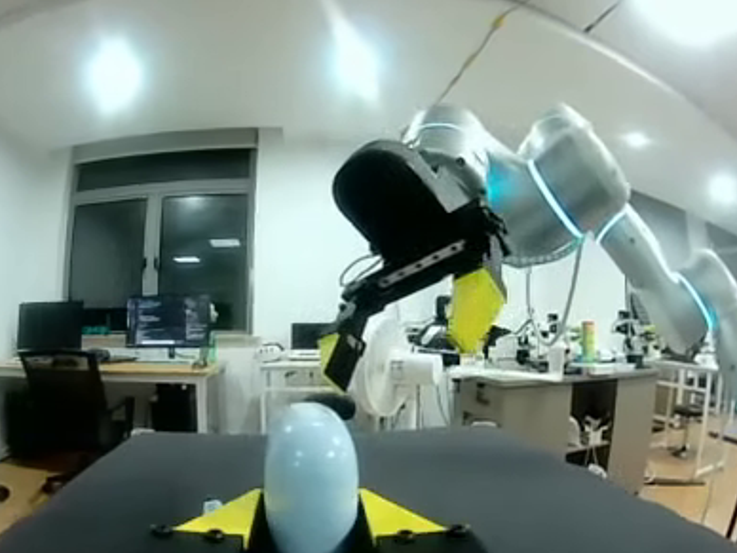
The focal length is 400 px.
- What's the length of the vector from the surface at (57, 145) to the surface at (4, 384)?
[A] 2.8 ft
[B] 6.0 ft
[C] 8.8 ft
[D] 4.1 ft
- B
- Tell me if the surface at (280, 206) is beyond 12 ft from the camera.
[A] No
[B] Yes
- A
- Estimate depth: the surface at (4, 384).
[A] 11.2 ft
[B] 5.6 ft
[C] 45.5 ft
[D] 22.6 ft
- B
